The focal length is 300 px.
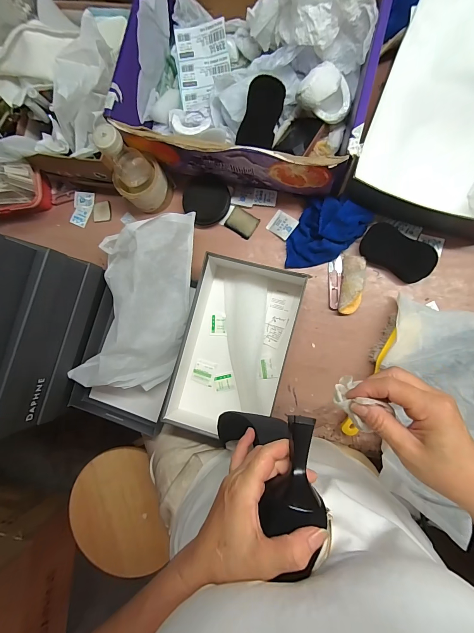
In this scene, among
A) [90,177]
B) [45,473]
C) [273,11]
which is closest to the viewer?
[273,11]

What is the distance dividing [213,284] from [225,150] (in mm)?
237

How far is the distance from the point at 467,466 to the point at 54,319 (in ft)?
1.835

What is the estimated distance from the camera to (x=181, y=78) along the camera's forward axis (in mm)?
597

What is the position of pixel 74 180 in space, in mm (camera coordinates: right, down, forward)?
(-338, -282, 631)

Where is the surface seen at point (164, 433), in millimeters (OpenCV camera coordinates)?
(-142, 227, 590)

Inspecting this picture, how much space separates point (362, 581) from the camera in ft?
0.685

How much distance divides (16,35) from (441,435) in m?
0.795

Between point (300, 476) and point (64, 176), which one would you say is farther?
point (64, 176)

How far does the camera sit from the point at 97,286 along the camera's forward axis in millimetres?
577

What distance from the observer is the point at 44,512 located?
110.4 centimetres

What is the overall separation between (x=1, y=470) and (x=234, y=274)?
1574mm

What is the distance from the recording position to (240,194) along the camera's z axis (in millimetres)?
601

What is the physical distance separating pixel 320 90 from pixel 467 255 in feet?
1.243

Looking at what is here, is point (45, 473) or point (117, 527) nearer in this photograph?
point (117, 527)

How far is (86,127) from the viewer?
54.9 centimetres

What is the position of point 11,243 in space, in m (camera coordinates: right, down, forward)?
(-0.304, -0.098, 0.409)

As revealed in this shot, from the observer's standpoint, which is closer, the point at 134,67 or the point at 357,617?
the point at 357,617

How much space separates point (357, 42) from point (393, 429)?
0.595 m

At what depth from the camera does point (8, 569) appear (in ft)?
2.913

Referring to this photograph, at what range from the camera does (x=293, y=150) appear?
1.957 ft

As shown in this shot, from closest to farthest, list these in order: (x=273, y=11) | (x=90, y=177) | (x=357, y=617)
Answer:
(x=357, y=617)
(x=273, y=11)
(x=90, y=177)

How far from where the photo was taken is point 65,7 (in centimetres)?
58.7
